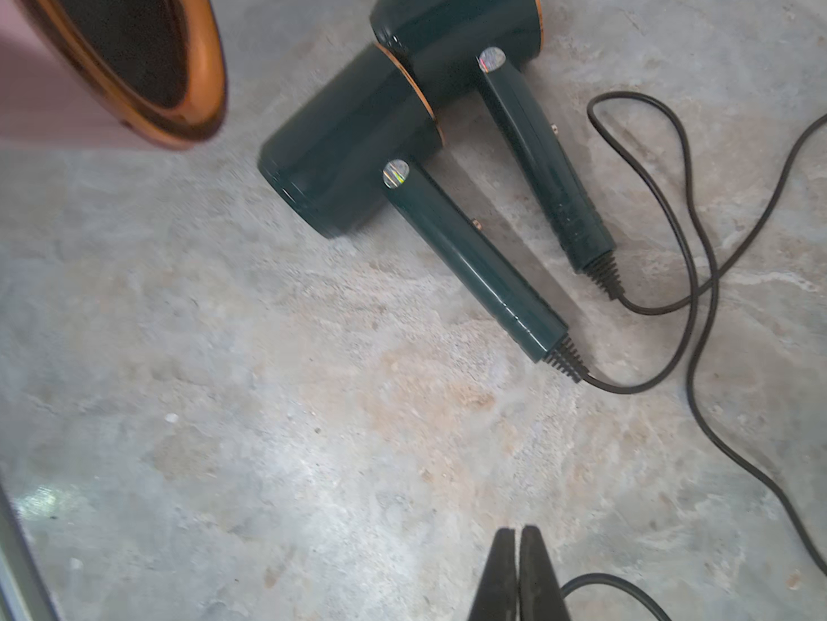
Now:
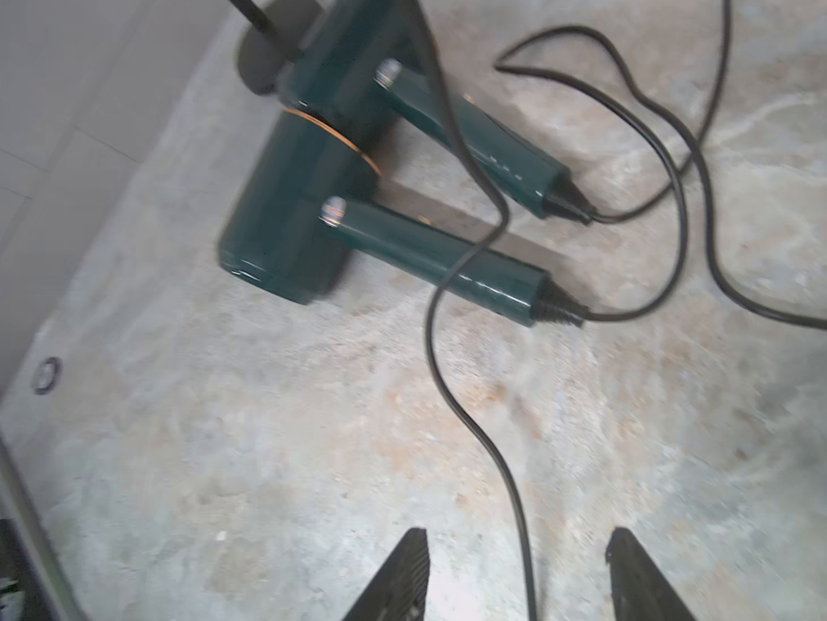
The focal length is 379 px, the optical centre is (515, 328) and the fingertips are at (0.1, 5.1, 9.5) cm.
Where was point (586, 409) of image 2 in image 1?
[554, 446]
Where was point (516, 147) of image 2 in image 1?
[582, 206]
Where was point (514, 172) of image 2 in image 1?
[575, 229]
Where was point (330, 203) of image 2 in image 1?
[394, 164]
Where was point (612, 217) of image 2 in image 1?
[635, 307]
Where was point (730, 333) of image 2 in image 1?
[680, 435]
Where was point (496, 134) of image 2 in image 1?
[569, 182]
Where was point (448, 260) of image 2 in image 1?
[484, 270]
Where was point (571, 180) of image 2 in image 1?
[613, 254]
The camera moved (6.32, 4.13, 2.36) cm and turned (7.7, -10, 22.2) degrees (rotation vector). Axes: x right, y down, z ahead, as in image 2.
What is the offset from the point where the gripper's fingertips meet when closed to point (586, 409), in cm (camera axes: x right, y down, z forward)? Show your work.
Match in image 1: (554, 446)
Lens distortion: small
With the camera's turn undone = (554, 446) rotated by (-7.7, 10, -22.2) degrees = (682, 471)
Shift in x = 682 - 586 = 96 px
Pixels from centre = 682 - 515 = 167 px
Depth = (focal length * move right - pixels from centre * move ahead) / shift = (379 * 6.32 - 167 * 2.36) / 96 = (2395.28 - 394.12) / 96 = 2001.16 / 96 = 20.8 cm
Right of the camera ~ 3.9 cm
Down from the camera ~ 4.2 cm
From the fingertips = (right, down, depth) - fingertips = (3.9, 4.2, 20.8) - (0.1, 5.1, 9.5) = (3.8, -0.9, 11.3) cm
Is that point where the fingertips would close? no
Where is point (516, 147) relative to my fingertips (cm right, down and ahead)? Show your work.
Match in image 1: (582, 206)
Lens distortion: small
With the camera's turn undone = (582, 206) rotated by (-7.7, 10, -22.2) degrees = (605, 227)
Shift in x = 605 - 516 = 89 px
Pixels from centre = 605 - 515 = 90 px
Depth = (focal length * move right - pixels from centre * move ahead) / shift = (379 * 6.32 - 90 * 2.36) / 89 = (2395.28 - 212.4) / 89 = 2182.88 / 89 = 24.5 cm
Right of the camera ~ 0.1 cm
Down from the camera ~ -11.0 cm
From the fingertips = (right, down, depth) - fingertips = (0.1, -11.0, 24.5) - (0.1, 5.1, 9.5) = (0.0, -16.1, 15.0) cm
Is that point where the fingertips would close? no
